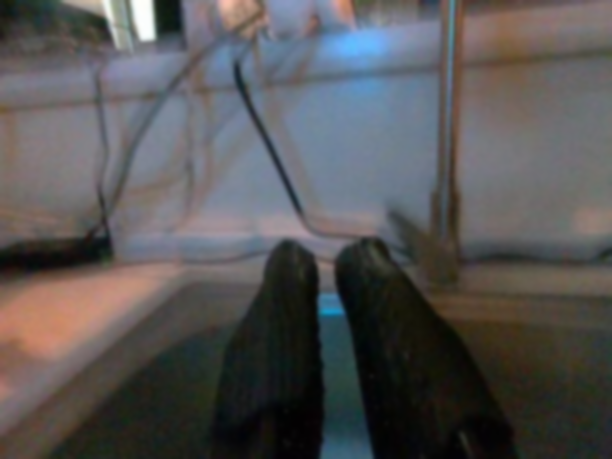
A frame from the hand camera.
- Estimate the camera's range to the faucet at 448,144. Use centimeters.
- 32 centimeters
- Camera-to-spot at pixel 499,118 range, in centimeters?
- 35 centimeters
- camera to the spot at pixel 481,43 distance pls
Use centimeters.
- 32 centimeters
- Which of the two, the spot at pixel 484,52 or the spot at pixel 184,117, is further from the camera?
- the spot at pixel 184,117
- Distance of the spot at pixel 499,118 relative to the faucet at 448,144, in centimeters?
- 7 centimeters
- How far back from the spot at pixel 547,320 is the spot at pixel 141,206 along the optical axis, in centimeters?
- 17 centimeters
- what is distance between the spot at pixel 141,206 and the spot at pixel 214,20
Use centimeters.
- 23 centimeters
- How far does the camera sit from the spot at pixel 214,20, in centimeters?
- 38 centimeters
